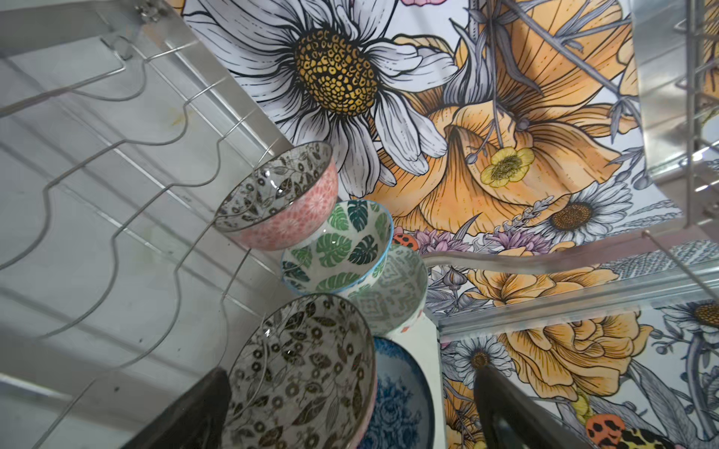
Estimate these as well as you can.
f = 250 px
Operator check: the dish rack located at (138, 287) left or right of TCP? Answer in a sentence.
From the hand's current position, the dish rack located at (138, 287) is to the left.
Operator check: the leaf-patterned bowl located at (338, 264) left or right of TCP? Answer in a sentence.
From the hand's current position, the leaf-patterned bowl located at (338, 264) is to the left.
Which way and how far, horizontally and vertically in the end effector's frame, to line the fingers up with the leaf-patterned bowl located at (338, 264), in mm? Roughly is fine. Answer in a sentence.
Aligning the claw with the leaf-patterned bowl located at (338, 264) in the end effector's frame takes 14 millimetres to the left and 72 millimetres down.
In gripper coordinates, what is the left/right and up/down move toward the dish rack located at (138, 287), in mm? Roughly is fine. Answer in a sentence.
To line the gripper up with the dish rack located at (138, 287) in its own frame, it should move 159 millimetres to the left and 29 millimetres down.
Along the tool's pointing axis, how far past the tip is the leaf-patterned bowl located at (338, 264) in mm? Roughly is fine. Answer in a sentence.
Ignoring sideways offset, the leaf-patterned bowl located at (338, 264) is ahead of the fingertips along the approach axis by 190 millimetres.
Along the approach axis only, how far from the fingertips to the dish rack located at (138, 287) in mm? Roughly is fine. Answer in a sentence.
The gripper's remaining advance to be level with the dish rack located at (138, 287) is 94 millimetres.
